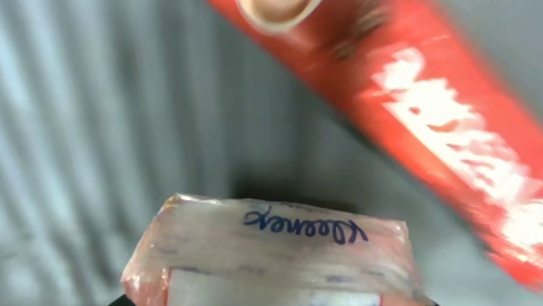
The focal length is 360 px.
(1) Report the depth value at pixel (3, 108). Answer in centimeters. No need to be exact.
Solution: Approx. 9 cm
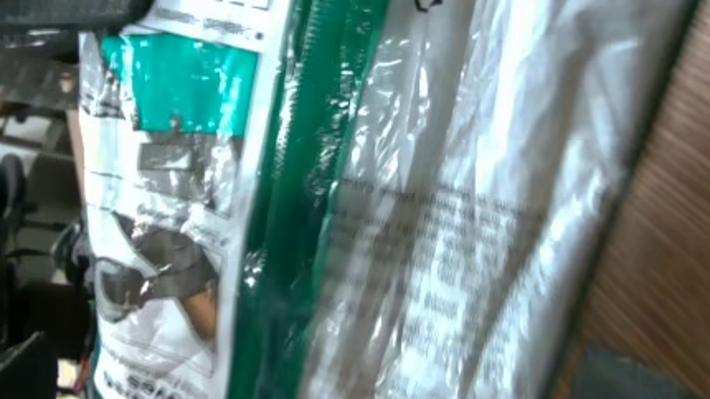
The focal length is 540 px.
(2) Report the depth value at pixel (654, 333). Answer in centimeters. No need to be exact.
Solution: Approx. 18 cm
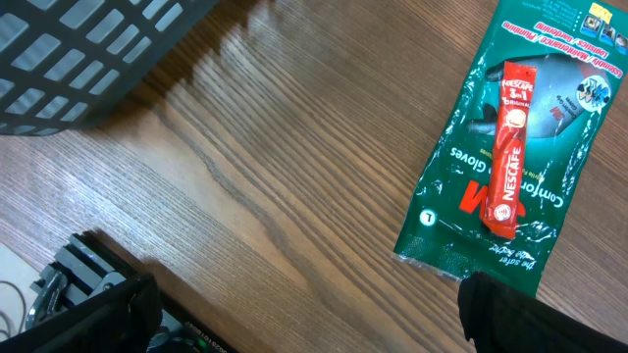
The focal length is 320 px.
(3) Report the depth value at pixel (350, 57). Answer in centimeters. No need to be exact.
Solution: Approx. 30 cm
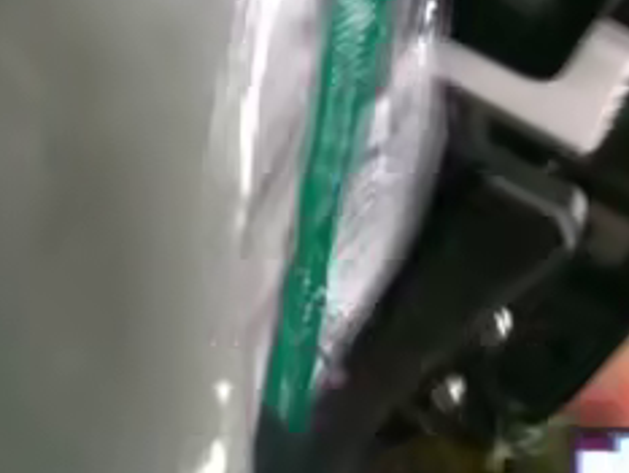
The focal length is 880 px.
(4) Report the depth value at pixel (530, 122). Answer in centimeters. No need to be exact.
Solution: Approx. 17 cm
